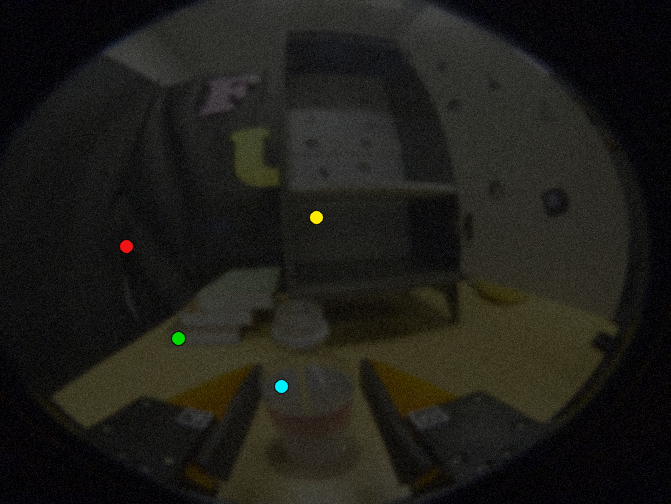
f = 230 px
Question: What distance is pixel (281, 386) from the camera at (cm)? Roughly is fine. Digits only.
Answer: 10

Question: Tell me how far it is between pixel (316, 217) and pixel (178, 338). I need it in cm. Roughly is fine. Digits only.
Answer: 53

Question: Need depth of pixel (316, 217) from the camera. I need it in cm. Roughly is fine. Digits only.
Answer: 65

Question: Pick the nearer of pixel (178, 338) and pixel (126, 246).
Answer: pixel (178, 338)

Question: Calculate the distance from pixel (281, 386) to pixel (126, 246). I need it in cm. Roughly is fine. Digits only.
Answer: 101

